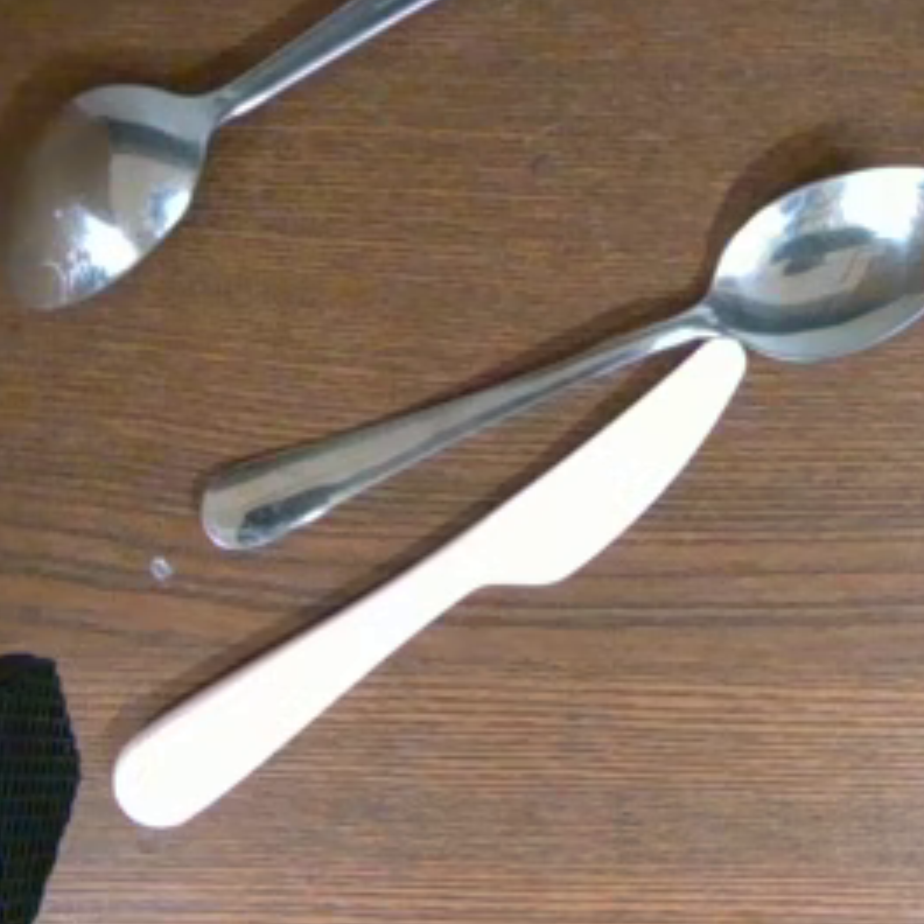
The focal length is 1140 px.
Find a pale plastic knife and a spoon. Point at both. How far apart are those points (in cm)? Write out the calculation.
Pale plastic knife: at (218, 733), depth ≈ 26.4 cm
Spoon: at (841, 260), depth ≈ 27.8 cm
Gap in the image plane ≈ 18.5 cm
Depth gap = 27.8 − 26.4 = 1.4 cm
Distance = √(gap in the image plane² + depth gap²) = √(18.5² + 1.4²) = 18.6 cm
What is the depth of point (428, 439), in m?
0.27
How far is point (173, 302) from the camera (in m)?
0.28
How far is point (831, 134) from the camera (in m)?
0.29
